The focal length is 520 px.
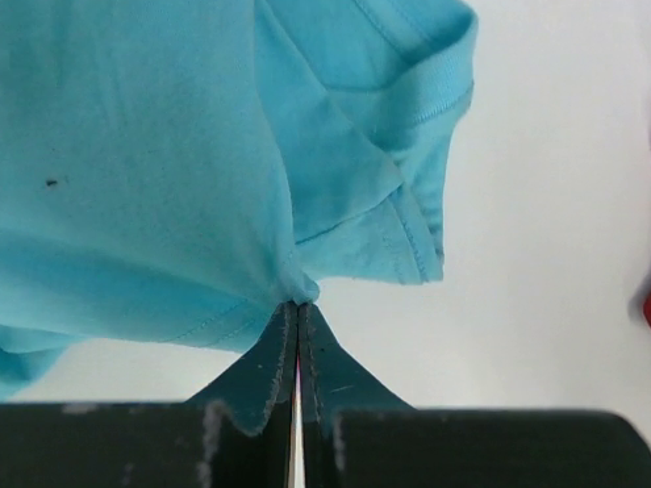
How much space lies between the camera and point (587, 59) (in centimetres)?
18.7

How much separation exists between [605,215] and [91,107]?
19.6 centimetres

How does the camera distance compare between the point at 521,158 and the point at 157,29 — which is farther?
the point at 521,158

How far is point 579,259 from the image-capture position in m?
0.218

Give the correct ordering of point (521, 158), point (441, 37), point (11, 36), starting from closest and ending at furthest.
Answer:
point (11, 36) → point (441, 37) → point (521, 158)

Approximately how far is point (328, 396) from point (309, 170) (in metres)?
0.103

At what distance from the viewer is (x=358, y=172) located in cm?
17.0

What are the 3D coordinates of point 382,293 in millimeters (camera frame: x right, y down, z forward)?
(23, 20, 208)

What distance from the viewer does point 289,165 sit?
172 millimetres

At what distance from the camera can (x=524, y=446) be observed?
0.033 m

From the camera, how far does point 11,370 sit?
17.9 centimetres

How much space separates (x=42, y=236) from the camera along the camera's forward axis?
0.157 meters

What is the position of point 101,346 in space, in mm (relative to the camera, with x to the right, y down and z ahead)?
(-86, 40, 193)

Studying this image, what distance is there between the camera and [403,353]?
220mm

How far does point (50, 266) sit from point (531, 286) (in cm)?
18.4

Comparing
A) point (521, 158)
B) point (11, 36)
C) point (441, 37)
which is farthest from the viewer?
point (521, 158)

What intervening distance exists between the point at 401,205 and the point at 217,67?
0.242ft

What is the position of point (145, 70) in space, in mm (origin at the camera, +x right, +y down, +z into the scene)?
(-53, -52, 151)

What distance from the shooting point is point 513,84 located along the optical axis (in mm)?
186

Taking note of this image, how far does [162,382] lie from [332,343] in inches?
4.73

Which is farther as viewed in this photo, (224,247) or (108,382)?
(108,382)

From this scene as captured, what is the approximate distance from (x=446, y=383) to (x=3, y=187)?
0.189 meters
